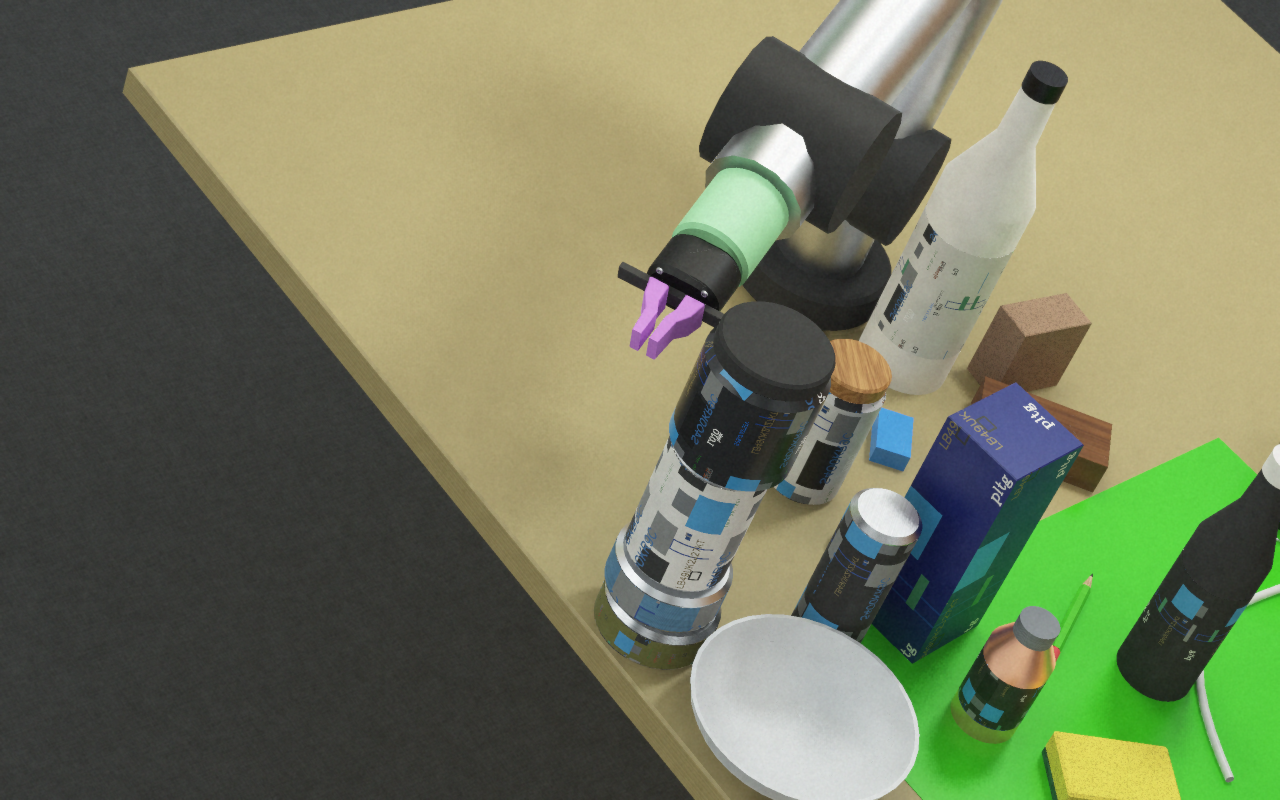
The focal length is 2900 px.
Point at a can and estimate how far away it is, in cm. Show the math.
Position in the image: (861, 562)
Edge pixels: (829, 625), (898, 494)
Span in the image = √((898 - 829)² + (625 - 494)²) = 148 px
Real span ≈ 10.7 cm
Depth = focal length · real span / span in the image = 2900 · 10.7 / 148 = 209.7 cm
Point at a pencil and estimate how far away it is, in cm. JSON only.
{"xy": [1072, 615], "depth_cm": 216.5}
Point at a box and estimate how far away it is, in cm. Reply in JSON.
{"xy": [1030, 342], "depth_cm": 229.5}
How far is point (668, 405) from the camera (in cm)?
220.6
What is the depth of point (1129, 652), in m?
2.14
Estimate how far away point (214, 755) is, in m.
2.62
